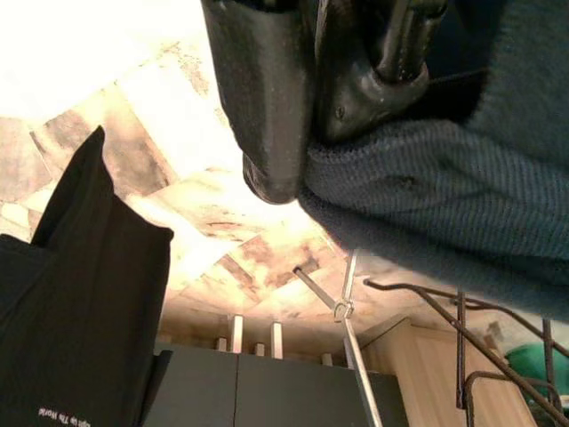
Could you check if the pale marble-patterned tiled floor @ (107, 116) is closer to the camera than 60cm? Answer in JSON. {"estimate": false}
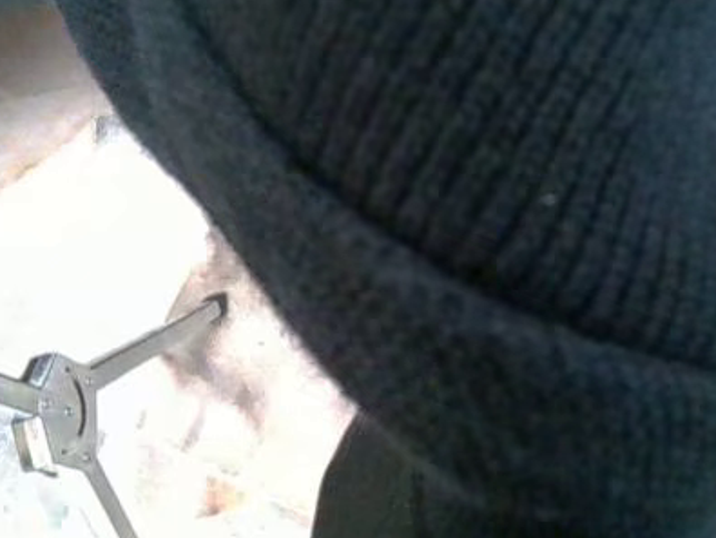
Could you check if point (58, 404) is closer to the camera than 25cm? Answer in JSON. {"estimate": false}
